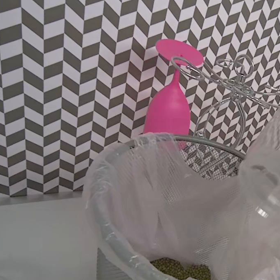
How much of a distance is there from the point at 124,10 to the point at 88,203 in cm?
34.8

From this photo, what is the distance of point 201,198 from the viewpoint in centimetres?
39.8

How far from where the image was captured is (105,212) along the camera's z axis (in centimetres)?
25.7

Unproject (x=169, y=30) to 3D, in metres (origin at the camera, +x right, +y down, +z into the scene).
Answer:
(0.059, -0.186, 0.541)

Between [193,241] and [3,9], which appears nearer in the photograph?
[193,241]

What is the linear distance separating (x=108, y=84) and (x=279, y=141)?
0.412 m

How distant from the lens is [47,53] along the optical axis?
1.716 feet

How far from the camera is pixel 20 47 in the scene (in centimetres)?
51.3

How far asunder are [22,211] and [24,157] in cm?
9.2

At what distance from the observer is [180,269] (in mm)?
435

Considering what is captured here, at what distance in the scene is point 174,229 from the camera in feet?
1.370

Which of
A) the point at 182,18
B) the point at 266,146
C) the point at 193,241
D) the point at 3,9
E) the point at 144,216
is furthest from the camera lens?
the point at 182,18

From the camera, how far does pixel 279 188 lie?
203 mm

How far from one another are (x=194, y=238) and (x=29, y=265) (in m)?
0.265

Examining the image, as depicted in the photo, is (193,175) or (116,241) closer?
(116,241)

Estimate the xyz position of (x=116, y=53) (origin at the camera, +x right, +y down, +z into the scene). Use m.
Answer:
(-0.032, -0.137, 0.544)

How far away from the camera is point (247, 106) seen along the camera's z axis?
2.229 ft

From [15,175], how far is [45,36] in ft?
0.805

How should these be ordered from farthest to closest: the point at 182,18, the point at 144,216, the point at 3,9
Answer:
the point at 182,18 > the point at 3,9 > the point at 144,216

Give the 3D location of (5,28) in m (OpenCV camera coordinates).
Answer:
(-0.168, -0.140, 0.497)

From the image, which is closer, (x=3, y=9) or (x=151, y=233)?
(x=151, y=233)

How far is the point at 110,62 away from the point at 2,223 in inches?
12.35

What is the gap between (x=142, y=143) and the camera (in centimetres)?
35.1
